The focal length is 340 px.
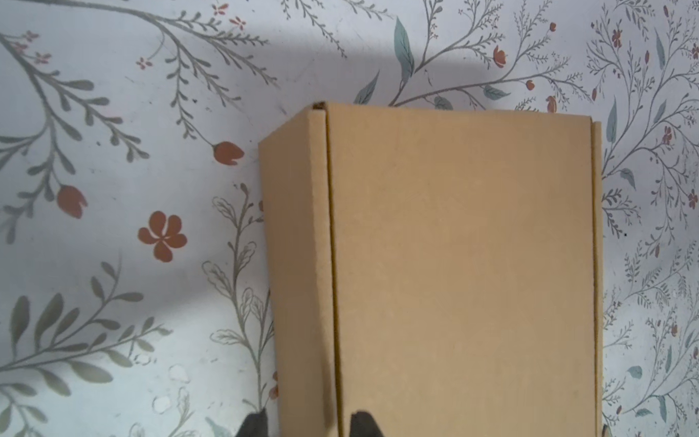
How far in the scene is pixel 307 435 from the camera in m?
0.110

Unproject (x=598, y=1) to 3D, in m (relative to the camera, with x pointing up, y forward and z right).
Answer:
(0.138, 0.261, 0.168)

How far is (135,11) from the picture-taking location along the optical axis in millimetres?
115

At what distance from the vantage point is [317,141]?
100 mm

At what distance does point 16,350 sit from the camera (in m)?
0.097

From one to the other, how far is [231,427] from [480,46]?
0.217m

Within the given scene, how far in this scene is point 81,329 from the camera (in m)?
0.106

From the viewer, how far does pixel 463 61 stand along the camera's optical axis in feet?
0.647

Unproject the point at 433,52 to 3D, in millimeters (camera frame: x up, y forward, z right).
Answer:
(79, 186, 42)

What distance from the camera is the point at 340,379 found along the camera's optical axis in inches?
3.89

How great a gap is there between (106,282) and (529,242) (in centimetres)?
16.2

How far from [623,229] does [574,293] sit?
162mm

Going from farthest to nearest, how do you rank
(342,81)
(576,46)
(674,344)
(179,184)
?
(674,344)
(576,46)
(342,81)
(179,184)

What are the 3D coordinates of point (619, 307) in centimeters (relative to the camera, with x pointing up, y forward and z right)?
(-6.5, 28.6, 20.6)

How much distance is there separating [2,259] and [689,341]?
1.655ft

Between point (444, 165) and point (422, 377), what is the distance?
0.225 ft

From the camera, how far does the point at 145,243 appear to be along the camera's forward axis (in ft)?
0.381

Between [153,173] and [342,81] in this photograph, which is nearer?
[153,173]

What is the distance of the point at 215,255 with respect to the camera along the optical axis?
0.128 metres

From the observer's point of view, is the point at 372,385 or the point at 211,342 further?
the point at 211,342

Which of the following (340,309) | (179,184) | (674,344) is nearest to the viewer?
(340,309)

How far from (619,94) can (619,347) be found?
0.590 feet

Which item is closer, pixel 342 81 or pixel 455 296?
pixel 455 296
